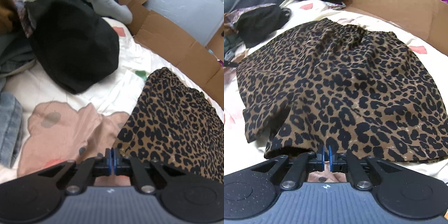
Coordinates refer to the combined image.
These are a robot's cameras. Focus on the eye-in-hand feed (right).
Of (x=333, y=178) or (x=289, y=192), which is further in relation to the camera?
(x=333, y=178)

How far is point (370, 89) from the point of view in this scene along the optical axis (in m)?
0.247

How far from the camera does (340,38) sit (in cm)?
32.0

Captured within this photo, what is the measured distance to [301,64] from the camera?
0.966 ft

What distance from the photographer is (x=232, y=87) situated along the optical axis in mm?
307

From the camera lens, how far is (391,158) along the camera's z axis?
17.0 cm

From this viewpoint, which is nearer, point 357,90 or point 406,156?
point 406,156

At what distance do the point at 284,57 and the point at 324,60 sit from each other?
13.2cm

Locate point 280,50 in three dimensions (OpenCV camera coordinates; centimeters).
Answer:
(-16.9, -19.3, 34.0)

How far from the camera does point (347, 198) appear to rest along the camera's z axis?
0.047 metres

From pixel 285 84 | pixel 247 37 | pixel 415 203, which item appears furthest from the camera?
pixel 247 37

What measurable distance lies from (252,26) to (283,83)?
411 mm

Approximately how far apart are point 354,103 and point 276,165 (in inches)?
7.46

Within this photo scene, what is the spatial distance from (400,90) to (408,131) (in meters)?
0.090

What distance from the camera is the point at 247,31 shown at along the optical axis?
1.236 ft

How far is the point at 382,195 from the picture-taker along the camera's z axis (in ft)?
0.154

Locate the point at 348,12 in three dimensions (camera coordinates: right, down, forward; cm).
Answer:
(6.8, -46.6, 46.5)
